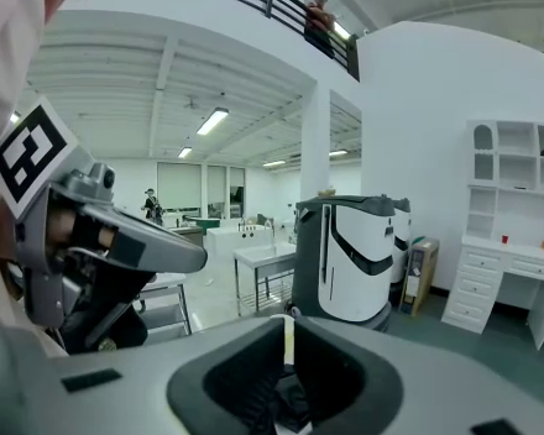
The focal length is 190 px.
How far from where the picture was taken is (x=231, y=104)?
9.005 ft

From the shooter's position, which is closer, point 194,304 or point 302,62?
point 302,62

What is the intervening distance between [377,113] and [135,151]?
5649 mm

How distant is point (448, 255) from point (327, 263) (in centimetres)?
151.7

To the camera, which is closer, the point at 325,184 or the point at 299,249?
the point at 299,249

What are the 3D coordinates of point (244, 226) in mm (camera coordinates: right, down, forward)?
(-650, 214, 4345)

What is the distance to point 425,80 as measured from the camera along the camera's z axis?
4.851 feet

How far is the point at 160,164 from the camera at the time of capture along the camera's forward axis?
5.01 m

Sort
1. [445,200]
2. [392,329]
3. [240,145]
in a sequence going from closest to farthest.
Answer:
[392,329]
[445,200]
[240,145]

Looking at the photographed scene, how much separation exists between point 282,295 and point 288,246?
1.818 ft

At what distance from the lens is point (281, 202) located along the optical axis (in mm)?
5673

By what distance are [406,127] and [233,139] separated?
3.55 m

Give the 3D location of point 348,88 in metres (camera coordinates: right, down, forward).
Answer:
(0.942, -1.675, 2.023)

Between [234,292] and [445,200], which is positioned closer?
[445,200]

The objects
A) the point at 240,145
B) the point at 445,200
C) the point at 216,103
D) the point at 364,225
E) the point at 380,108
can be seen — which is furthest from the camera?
the point at 240,145

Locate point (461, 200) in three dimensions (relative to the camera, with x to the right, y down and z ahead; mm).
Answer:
(1904, -190, 1353)

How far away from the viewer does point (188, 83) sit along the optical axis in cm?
207.3

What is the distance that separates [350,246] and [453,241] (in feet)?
4.71

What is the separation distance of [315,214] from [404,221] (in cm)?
96.3

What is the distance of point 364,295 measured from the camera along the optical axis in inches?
41.18

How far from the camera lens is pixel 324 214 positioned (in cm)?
120.6

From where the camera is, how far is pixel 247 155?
17.875ft

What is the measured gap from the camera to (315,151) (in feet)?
5.89
